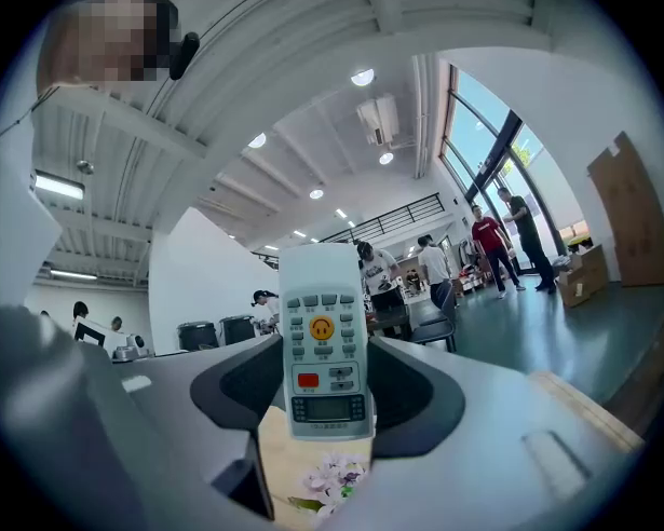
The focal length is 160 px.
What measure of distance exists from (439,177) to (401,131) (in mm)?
2020

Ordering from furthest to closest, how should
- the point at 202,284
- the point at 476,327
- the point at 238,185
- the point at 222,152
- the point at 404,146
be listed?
the point at 238,185
the point at 404,146
the point at 202,284
the point at 476,327
the point at 222,152

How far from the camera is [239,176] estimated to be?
208.08 inches

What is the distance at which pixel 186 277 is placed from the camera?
2381mm

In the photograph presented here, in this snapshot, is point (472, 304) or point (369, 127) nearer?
point (472, 304)

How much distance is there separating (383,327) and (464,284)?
3934 mm

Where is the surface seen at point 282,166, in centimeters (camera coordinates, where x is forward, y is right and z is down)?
(549.0, -189.0, -375.9)

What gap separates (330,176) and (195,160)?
628.9 centimetres

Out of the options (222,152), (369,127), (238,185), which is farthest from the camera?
(238,185)

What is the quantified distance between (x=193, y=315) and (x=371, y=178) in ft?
23.64

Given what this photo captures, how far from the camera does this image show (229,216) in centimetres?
687.7

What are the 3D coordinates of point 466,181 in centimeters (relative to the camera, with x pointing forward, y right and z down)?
(364.7, 395.4, -241.3)

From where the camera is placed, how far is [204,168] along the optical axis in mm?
1142

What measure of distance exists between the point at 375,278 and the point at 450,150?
5.07 m

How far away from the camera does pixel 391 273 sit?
1.87 m

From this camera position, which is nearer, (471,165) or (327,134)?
(471,165)

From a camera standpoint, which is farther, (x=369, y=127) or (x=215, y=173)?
(x=369, y=127)

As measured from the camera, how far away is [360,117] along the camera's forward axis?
3477mm

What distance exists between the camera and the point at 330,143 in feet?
15.92

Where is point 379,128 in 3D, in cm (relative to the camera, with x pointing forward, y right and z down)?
(341.9, 125.5, -356.3)

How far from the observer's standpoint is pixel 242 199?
20.663ft

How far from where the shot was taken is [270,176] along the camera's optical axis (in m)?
5.82

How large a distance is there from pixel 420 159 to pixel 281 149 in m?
4.79
